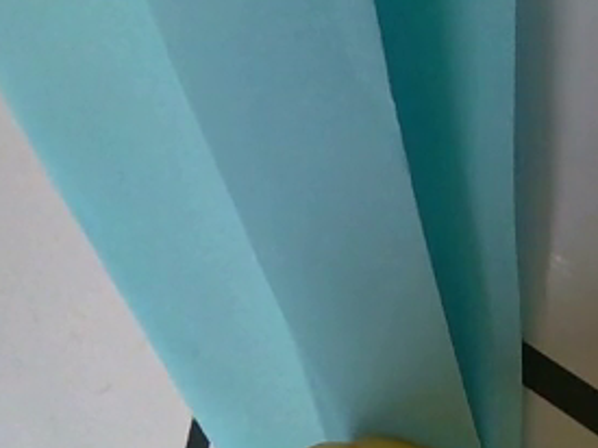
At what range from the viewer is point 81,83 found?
0.367 feet

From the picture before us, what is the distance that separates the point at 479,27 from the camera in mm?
71

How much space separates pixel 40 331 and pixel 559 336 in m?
0.091

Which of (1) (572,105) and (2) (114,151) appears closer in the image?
(1) (572,105)

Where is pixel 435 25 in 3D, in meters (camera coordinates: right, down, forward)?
(0.012, -0.017, 0.073)

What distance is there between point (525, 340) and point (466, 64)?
26 millimetres

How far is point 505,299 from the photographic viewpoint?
0.077 metres

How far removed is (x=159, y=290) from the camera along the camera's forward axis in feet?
0.365

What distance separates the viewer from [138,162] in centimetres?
10.7

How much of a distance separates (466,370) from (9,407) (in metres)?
0.100

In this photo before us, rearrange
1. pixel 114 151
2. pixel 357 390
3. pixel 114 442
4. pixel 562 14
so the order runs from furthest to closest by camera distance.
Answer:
pixel 114 442
pixel 114 151
pixel 357 390
pixel 562 14

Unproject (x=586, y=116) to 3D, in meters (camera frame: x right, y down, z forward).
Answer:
(0.024, -0.009, 0.069)

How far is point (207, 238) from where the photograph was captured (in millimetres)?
101

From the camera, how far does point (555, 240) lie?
0.074 meters

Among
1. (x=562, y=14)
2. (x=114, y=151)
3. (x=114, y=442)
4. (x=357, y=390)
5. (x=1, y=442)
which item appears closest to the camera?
(x=562, y=14)

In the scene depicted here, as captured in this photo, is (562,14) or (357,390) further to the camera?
(357,390)

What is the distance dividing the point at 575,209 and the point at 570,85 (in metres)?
0.011

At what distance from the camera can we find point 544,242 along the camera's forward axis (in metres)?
0.075

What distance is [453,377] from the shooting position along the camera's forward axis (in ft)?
0.266

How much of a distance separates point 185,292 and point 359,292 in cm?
3.0

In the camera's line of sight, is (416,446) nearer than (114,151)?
Yes

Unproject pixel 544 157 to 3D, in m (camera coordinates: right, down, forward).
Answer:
(0.021, -0.006, 0.073)
